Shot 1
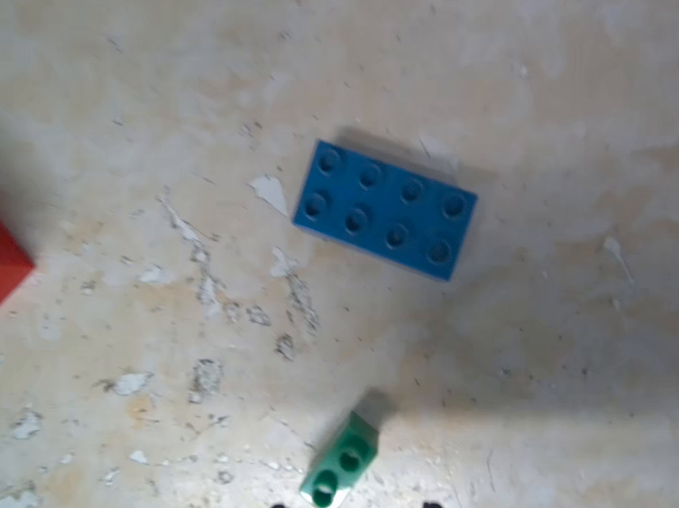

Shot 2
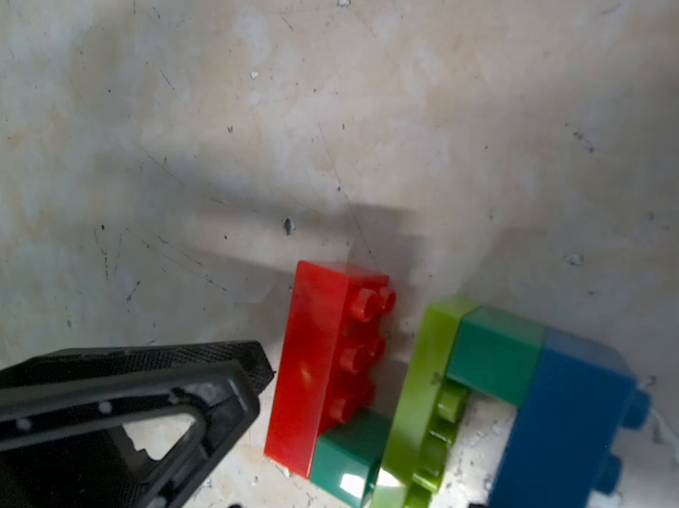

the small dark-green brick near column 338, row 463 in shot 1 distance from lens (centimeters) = 14.2
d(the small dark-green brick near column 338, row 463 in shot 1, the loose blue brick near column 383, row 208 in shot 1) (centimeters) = 8.9
